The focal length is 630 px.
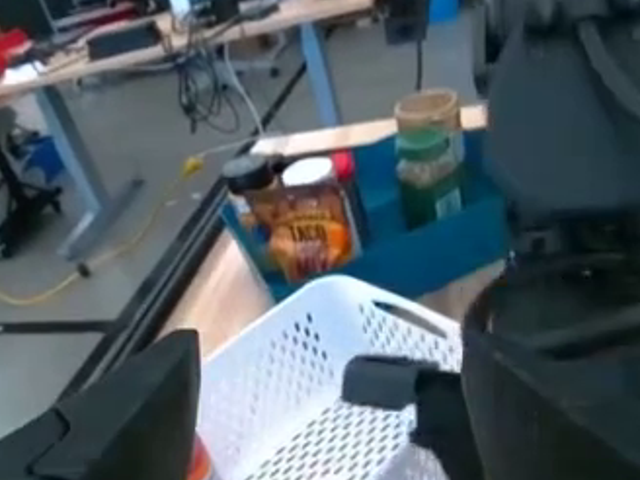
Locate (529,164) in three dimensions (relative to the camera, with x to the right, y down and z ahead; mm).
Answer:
(64, -23, 199)

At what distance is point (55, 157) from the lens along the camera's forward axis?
3.38 metres

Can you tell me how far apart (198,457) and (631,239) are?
0.25 m

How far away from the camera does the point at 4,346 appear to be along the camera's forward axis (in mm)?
2220

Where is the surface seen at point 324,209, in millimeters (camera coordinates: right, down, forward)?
(3, -24, 497)

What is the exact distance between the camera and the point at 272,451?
0.43 meters

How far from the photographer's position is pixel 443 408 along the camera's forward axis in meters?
0.27

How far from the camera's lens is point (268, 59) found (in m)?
4.11

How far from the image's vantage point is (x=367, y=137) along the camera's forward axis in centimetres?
83.8

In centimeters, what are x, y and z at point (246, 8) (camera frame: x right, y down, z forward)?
(-24.4, -76.1, 207.9)

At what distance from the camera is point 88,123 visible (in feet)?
13.86

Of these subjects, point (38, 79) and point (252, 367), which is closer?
point (252, 367)

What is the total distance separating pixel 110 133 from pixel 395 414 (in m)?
3.86

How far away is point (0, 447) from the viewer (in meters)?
0.06

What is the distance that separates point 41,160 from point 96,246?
933mm

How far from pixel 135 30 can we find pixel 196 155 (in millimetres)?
1237

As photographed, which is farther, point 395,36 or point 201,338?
point 395,36

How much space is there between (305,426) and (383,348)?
8.0cm

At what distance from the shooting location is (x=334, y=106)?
2.40 m

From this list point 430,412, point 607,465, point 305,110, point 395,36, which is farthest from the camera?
point 305,110

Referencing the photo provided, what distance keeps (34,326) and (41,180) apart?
3.856 ft

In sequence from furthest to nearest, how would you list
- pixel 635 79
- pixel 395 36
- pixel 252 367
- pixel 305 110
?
pixel 305 110
pixel 395 36
pixel 252 367
pixel 635 79

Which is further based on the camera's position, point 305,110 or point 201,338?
point 305,110
